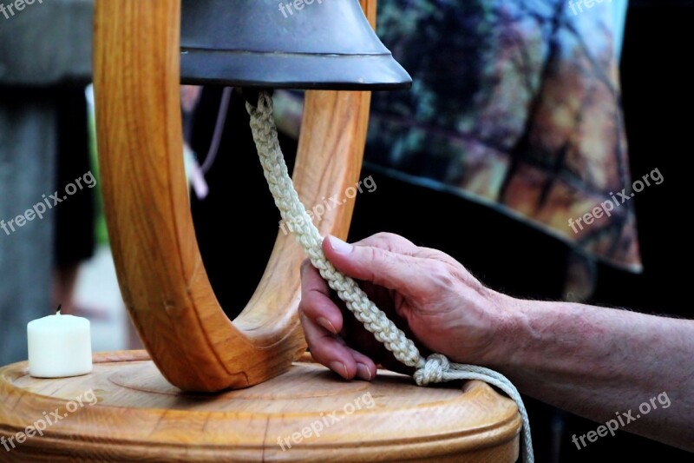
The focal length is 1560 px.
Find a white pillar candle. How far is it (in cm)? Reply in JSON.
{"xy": [59, 347], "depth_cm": 124.9}
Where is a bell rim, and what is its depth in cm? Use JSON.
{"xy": [293, 70], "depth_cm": 115.6}
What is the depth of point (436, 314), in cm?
123.0
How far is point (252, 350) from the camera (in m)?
1.219
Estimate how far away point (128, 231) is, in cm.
106.7
